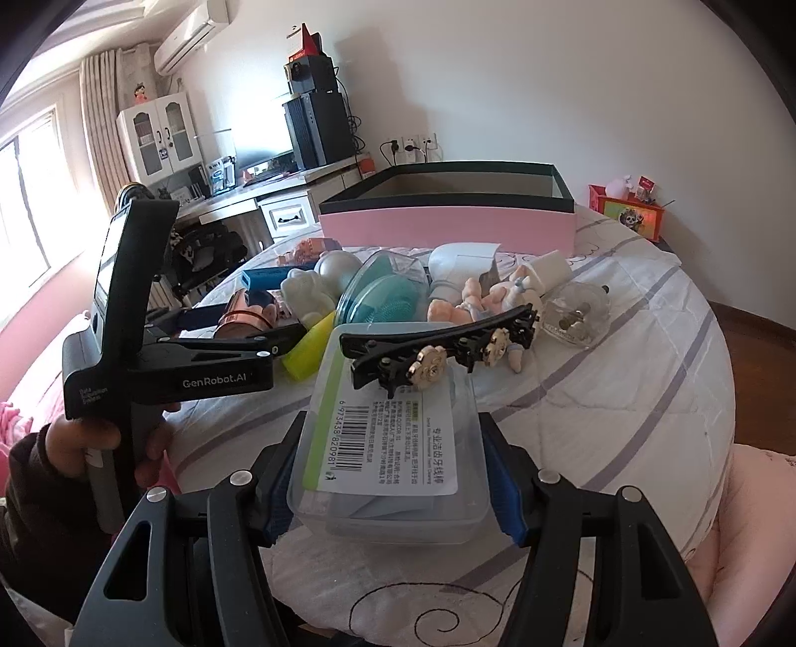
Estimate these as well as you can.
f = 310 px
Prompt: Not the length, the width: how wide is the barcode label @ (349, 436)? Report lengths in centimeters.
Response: 1.1 cm

